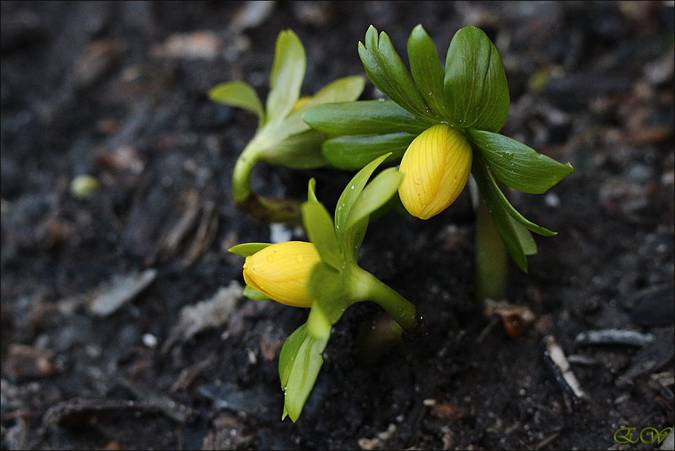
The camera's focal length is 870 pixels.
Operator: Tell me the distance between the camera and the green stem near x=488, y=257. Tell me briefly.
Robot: I'd say 15.0 cm.
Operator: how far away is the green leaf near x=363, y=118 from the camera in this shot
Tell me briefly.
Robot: About 13.2 cm.
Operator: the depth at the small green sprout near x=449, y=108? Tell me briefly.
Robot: 12.5 cm.
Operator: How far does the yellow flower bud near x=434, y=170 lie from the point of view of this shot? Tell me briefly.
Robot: Estimated at 12.3 cm.
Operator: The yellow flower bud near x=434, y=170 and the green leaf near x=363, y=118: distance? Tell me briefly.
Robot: Roughly 1.6 cm.
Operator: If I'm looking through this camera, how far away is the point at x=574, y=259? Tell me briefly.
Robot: It's roughly 16.3 cm from the lens.
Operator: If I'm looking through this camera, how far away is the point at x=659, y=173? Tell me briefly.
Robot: 17.4 cm, roughly.
